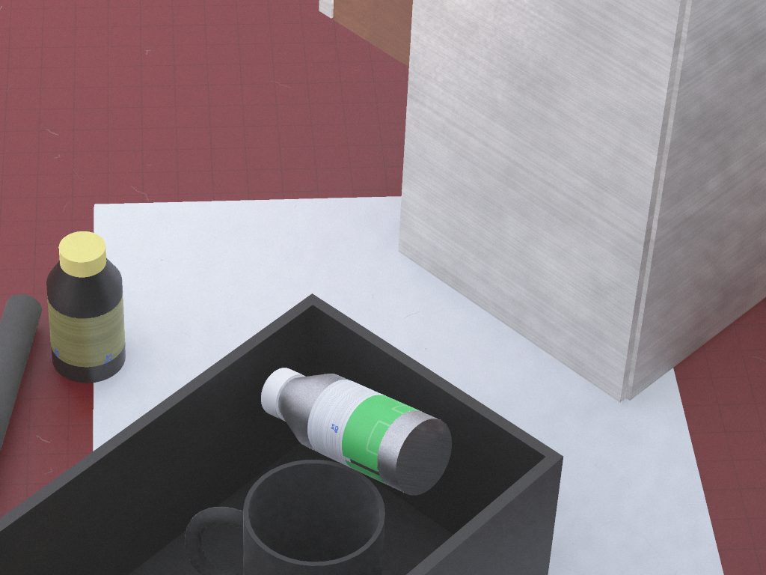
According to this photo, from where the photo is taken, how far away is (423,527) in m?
1.520

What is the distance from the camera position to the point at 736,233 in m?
1.601

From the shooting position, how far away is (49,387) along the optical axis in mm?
1602

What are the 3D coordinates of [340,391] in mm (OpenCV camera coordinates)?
(-25, 61, 1419)

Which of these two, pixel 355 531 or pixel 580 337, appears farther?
pixel 580 337

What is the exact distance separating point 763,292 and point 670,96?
288 millimetres

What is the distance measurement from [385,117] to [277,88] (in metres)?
0.088

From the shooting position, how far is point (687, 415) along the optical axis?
1607 mm

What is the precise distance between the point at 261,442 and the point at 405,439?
0.587ft

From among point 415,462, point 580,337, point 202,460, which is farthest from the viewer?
point 580,337

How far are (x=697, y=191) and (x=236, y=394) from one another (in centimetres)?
31.8

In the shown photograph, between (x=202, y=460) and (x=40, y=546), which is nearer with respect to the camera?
(x=40, y=546)

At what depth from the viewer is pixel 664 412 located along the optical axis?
160.7 cm

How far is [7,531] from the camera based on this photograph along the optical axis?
1.355 m

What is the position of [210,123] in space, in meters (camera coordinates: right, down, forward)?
(-0.129, -0.123, 1.812)

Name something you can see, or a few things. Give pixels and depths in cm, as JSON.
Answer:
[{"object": "mug", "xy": [301, 523], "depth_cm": 146.0}]

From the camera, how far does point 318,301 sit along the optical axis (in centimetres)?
149.7

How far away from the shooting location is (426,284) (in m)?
1.689
